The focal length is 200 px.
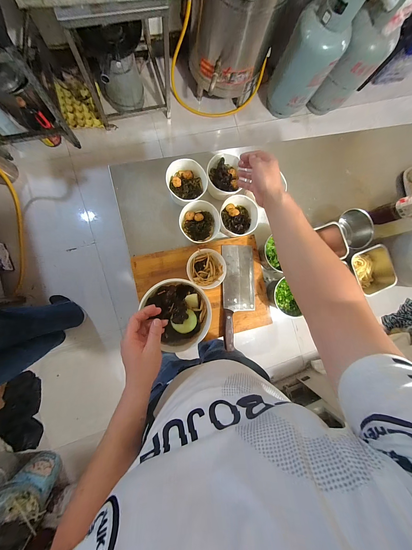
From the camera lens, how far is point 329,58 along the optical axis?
1.157 m

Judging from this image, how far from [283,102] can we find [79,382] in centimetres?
238.4

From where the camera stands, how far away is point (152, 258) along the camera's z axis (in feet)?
2.035

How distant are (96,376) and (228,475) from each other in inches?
58.50

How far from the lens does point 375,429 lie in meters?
0.191

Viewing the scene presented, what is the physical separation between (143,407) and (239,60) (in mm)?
1731

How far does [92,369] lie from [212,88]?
76.12 inches

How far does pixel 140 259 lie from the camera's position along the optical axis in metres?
0.612

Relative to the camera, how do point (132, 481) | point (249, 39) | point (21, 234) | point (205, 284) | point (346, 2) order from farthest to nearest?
point (21, 234) → point (249, 39) → point (346, 2) → point (205, 284) → point (132, 481)

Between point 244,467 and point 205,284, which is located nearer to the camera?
point 244,467

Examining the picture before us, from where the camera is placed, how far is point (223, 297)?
644 mm

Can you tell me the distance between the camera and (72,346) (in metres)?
1.351

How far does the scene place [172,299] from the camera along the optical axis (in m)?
0.510

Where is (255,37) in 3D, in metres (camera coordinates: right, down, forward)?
(0.270, -1.291, 1.105)

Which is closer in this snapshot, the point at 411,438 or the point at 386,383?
the point at 411,438

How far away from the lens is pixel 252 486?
0.190m

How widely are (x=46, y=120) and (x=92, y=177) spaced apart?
34.0 cm

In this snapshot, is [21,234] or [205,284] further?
[21,234]

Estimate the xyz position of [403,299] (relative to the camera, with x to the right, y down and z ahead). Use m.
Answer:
(1.794, 0.222, 1.851)

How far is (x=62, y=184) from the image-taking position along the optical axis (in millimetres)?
1350

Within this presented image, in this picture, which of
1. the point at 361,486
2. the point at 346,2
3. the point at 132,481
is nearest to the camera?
the point at 361,486

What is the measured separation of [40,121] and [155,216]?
1142mm

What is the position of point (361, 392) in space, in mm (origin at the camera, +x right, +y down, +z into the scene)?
(163, 123, 213)
